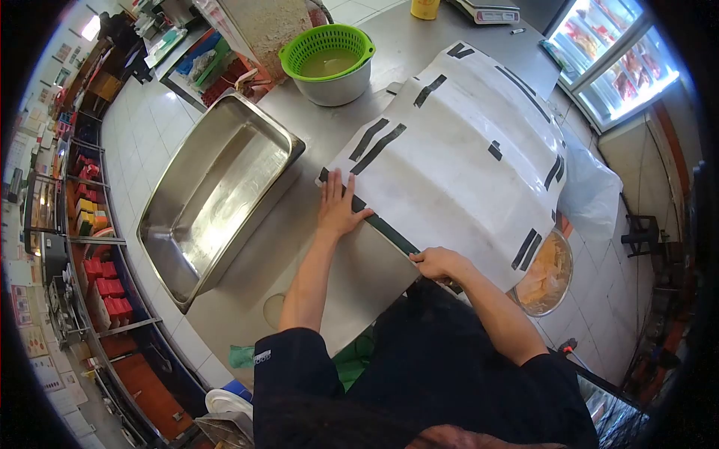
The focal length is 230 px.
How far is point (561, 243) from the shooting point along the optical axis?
702 mm

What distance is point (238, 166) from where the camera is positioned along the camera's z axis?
0.607m

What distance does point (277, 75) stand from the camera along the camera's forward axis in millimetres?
600

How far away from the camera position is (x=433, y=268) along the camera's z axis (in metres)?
0.423

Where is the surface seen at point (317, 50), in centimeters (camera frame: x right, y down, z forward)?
(-11.2, -49.9, 52.8)

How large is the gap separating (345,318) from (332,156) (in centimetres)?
42.7

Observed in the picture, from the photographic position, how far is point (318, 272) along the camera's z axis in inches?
16.15

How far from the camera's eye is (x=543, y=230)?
0.487 metres

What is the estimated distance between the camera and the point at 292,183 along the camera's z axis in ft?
1.851

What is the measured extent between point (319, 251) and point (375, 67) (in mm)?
573

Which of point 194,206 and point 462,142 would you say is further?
point 194,206

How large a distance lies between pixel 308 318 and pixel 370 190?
348mm

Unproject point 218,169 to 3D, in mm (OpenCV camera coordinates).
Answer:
(-420, -160, 606)

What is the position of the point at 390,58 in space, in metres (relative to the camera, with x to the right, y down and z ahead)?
(0.109, -0.518, 0.592)

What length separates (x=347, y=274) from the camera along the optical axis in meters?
0.573

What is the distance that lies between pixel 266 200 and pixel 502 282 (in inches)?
25.38

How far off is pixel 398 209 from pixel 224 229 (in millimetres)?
488

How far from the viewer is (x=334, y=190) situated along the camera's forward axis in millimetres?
544

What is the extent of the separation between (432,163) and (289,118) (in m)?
0.419
